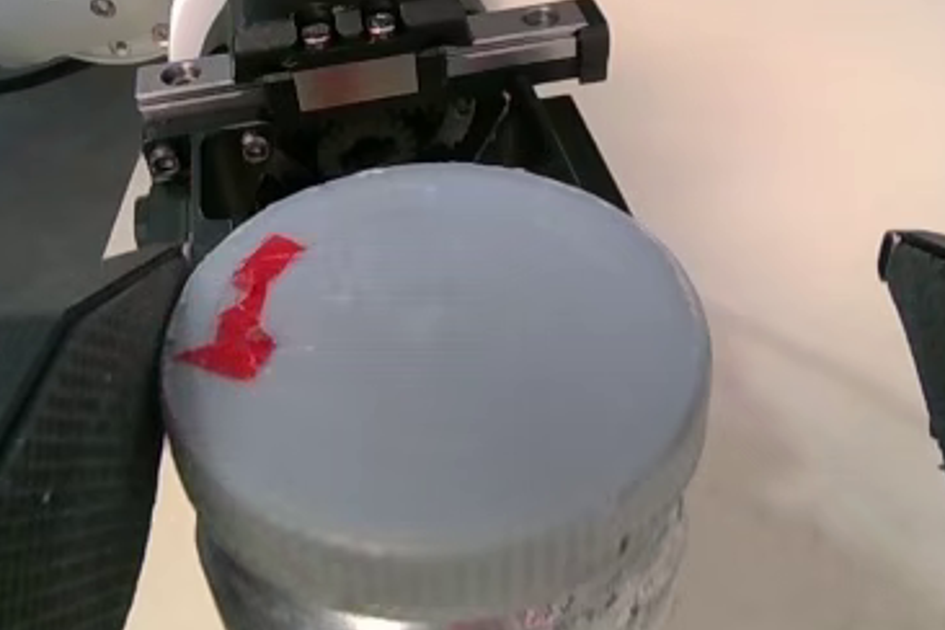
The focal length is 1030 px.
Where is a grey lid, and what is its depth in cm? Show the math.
Location: (473, 409)
Opposite edges: (163, 391), (706, 391)
Apparent span = 706 - 163 = 543 px
Real span ≈ 4.5 cm
Depth = focal length * real span / apparent span = 1030 * 4.5 / 543 = 8.5 cm
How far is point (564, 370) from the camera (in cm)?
8.7
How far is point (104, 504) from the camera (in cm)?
7.4
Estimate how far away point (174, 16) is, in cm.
18.3
